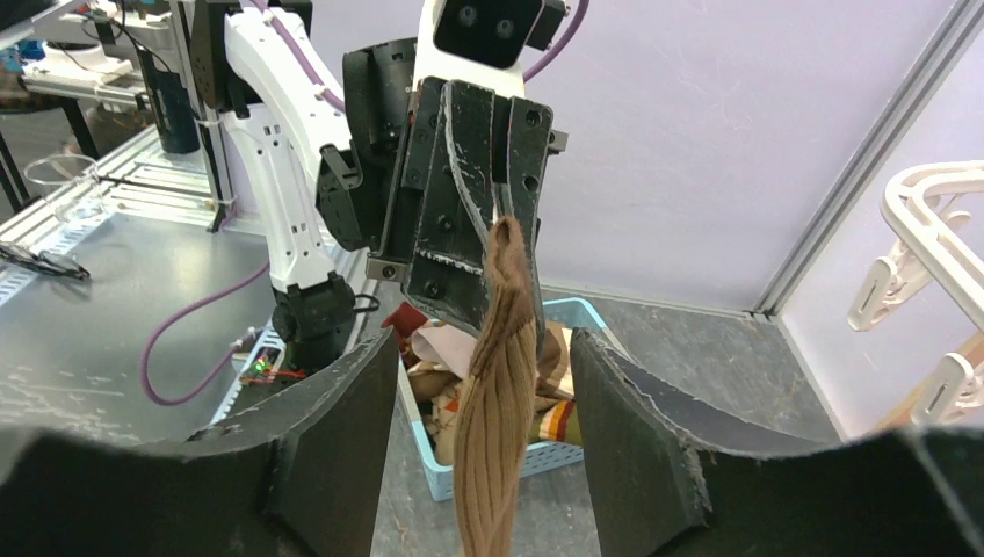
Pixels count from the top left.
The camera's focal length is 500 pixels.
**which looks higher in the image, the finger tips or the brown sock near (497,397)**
The finger tips.

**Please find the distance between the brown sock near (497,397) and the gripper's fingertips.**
Roughly 22 mm.

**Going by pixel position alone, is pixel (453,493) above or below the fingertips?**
Below.

